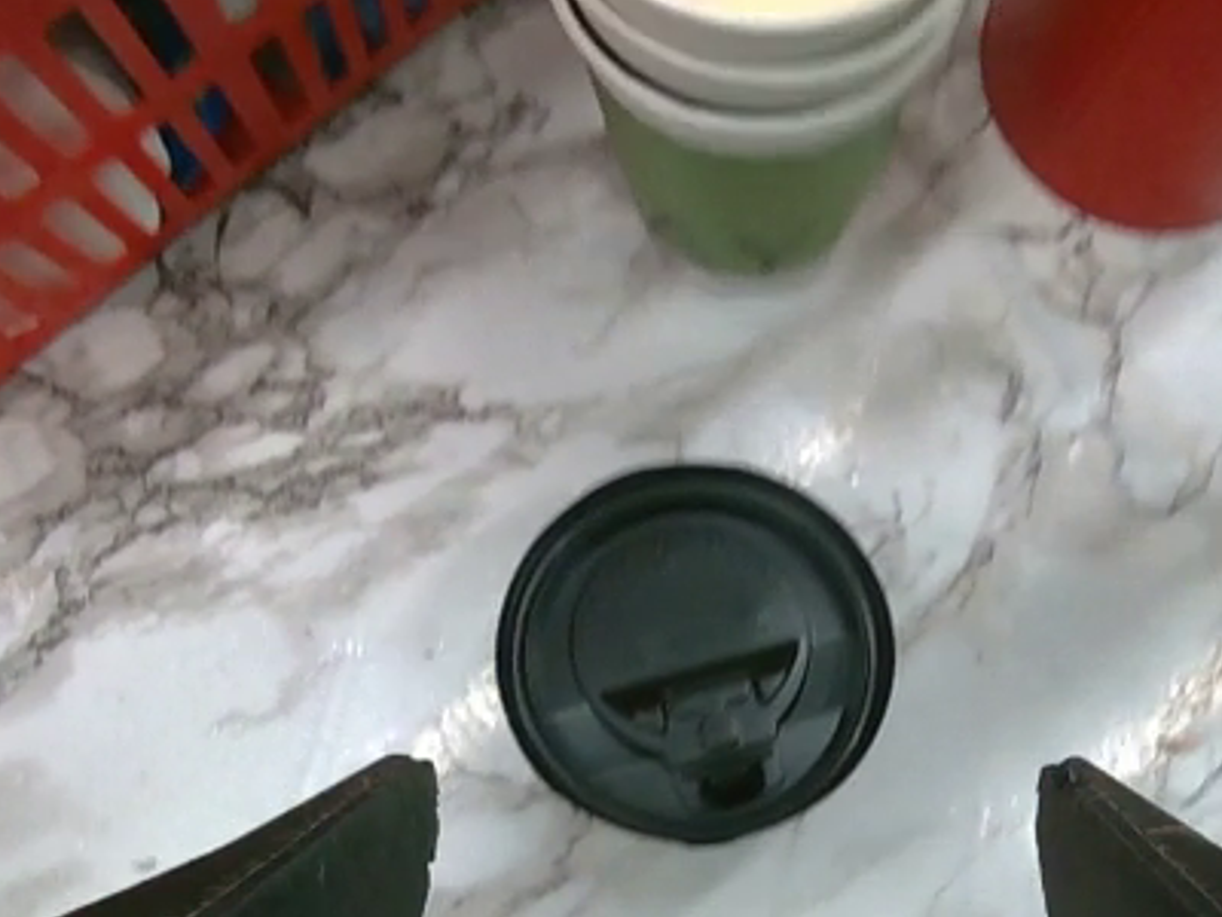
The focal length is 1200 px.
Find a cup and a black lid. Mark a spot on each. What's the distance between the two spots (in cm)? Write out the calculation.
Cup: at (753, 194), depth: about 27.9 cm
Black lid: at (698, 622), depth: about 29.6 cm
Gap across the image: about 10.1 cm
Depth gap = 29.6 - 27.9 = 1.7 cm
Distance = sqrt(gap across the image^2 + depth gap^2) = sqrt(10.1^2 + 1.7^2) = 10.2 cm
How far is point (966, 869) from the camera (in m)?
0.342
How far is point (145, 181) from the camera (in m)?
0.287
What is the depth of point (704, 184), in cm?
28.2
